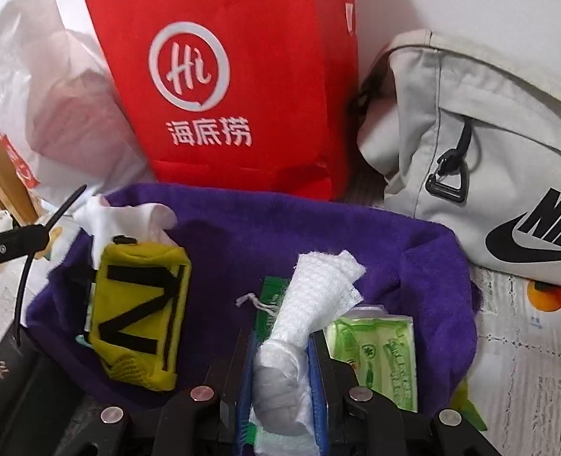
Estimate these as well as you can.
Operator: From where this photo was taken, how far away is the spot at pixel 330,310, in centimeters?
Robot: 12.9 cm
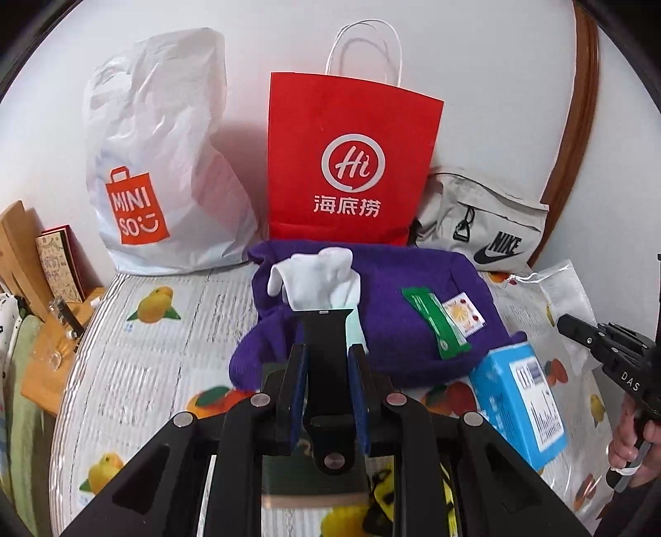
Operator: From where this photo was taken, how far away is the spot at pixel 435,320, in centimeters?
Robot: 32.0 cm
